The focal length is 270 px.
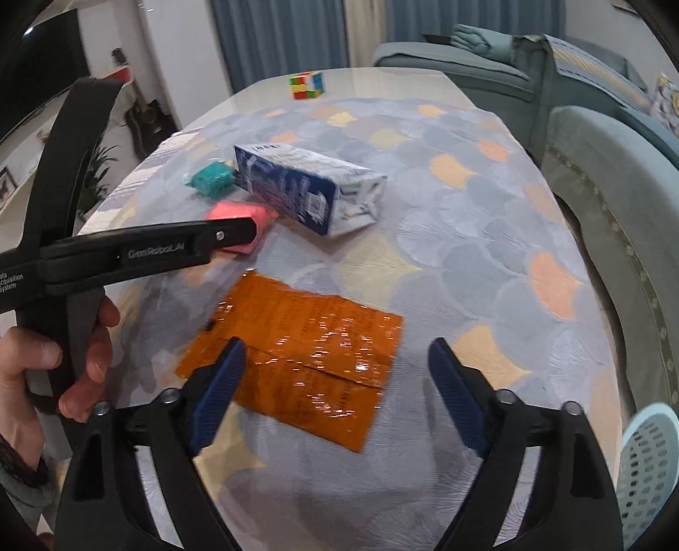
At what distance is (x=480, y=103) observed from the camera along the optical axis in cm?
82.1

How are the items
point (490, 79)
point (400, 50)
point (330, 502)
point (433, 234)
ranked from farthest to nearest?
point (400, 50) → point (490, 79) → point (433, 234) → point (330, 502)

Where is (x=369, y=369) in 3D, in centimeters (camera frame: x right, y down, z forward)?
(1.5, 4.7, 12.6)

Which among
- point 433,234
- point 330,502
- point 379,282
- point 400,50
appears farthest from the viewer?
point 400,50

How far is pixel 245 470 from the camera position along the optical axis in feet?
0.330

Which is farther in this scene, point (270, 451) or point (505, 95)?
point (505, 95)

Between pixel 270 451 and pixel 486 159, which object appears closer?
pixel 270 451

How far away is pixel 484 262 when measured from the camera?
162 millimetres

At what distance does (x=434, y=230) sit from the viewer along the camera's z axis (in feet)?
0.609

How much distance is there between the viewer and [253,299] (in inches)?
6.38

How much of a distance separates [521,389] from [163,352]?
0.719 ft

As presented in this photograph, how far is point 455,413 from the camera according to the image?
0.260 feet

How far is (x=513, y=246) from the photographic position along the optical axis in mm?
167

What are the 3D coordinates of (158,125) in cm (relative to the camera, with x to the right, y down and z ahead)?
(-132.4, -109.3, 137.6)

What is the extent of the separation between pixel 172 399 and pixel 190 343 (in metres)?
0.093

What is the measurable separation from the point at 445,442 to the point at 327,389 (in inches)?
2.51

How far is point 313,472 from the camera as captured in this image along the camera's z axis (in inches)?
3.91

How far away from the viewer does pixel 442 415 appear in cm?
11.0

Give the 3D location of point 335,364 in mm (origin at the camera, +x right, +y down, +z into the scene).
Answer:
(-2, 44, 128)

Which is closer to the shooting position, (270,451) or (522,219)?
(270,451)

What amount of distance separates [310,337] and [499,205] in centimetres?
19.0

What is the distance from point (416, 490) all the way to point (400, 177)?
9.34 inches

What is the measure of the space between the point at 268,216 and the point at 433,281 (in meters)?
0.129
